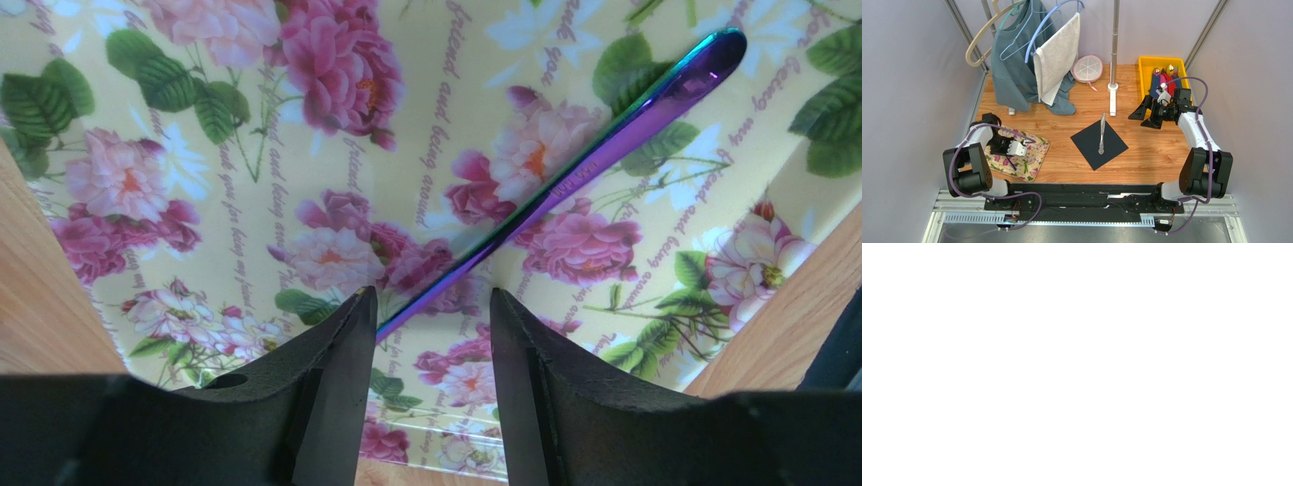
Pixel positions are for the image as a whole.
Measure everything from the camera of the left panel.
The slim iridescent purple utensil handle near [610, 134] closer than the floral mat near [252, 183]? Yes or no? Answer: Yes
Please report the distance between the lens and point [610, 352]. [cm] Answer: 16.7 cm
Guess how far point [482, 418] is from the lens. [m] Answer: 0.206 m
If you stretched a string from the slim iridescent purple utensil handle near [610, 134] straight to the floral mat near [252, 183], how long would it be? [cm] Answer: 10.1 cm
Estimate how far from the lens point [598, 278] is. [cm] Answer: 14.3 cm
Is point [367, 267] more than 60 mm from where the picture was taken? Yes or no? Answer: Yes
